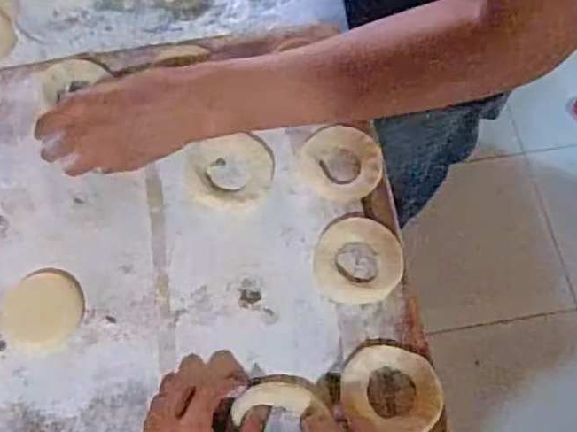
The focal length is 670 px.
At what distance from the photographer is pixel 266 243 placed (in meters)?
0.584

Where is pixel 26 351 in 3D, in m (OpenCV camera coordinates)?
(-0.216, 0.112, 0.537)

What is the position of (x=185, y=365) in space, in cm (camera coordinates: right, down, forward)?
(-8.4, 12.2, 54.0)

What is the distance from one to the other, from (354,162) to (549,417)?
1.079m

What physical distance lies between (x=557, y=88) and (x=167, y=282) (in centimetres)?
164.1

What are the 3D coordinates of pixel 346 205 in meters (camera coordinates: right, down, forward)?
(0.051, -0.009, 0.600)

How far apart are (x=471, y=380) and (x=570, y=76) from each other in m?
0.892

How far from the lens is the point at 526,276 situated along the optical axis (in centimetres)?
150.7

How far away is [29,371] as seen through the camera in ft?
1.743

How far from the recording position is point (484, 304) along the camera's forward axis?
155.3 centimetres

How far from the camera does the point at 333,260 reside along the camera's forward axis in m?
0.581

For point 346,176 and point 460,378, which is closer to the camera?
point 346,176

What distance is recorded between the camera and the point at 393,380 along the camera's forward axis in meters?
0.543

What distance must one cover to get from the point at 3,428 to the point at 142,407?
0.109 m

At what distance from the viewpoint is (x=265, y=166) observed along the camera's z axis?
611mm

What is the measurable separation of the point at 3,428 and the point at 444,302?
4.027 feet

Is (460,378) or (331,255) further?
(460,378)

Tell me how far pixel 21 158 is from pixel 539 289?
1.216m

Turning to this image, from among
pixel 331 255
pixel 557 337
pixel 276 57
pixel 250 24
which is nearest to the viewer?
pixel 276 57

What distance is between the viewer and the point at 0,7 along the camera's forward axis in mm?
696

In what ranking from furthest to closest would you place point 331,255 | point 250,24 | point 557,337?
point 557,337, point 250,24, point 331,255

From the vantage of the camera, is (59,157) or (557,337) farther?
(557,337)

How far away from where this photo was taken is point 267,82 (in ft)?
1.771
